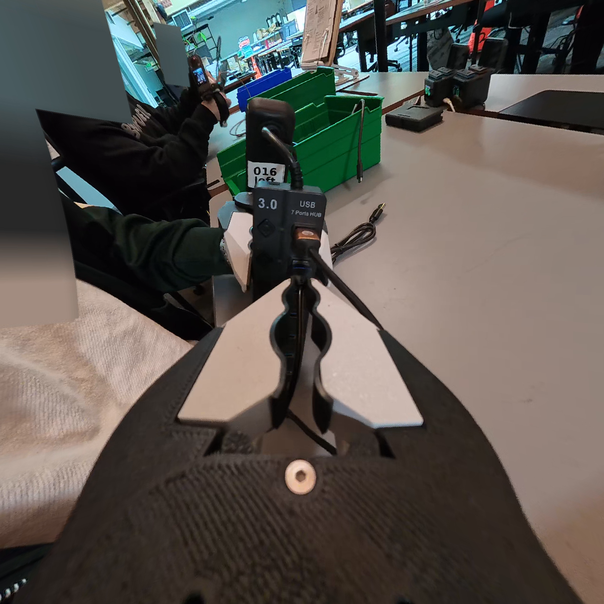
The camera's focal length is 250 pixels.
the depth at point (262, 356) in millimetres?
About 82 millimetres
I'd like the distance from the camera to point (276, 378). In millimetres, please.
About 75 millimetres
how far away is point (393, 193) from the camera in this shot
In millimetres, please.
About 414 millimetres
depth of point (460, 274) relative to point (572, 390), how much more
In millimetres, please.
About 93 millimetres
